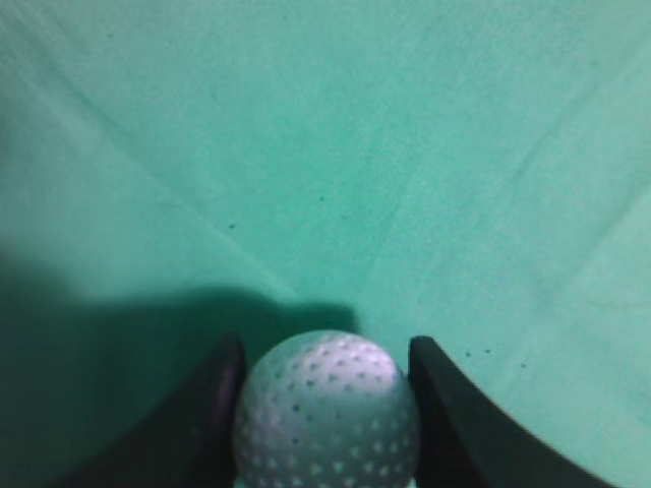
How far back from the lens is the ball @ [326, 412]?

95 millimeters.

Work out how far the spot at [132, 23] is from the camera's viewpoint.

145 millimeters.

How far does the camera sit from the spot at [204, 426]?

79 millimeters.

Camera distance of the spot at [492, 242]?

150 millimeters.

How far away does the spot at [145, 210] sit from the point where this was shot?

151 millimeters.

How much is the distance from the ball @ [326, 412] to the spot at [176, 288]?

73 millimeters.

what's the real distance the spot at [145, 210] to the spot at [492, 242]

105 millimeters.

